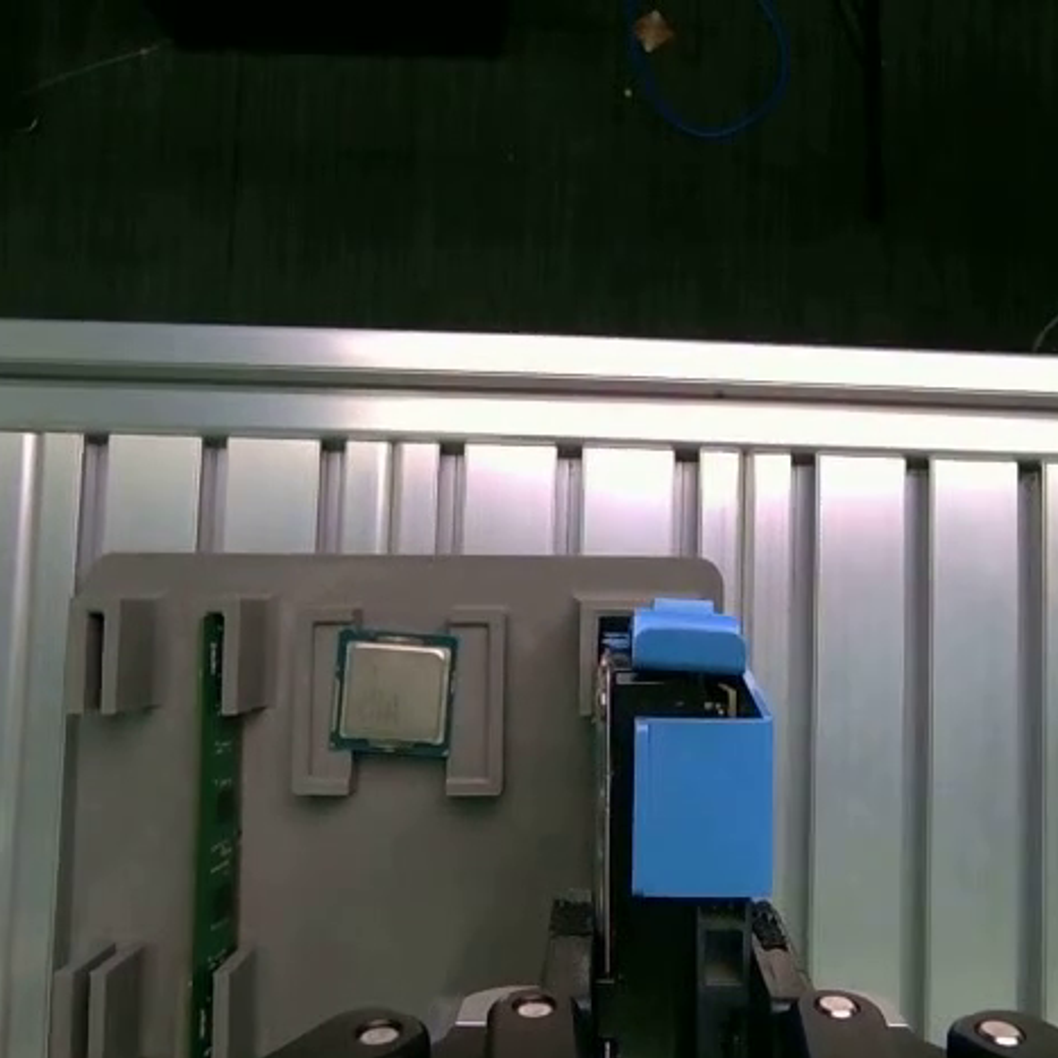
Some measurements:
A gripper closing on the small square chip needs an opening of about four centimetres.
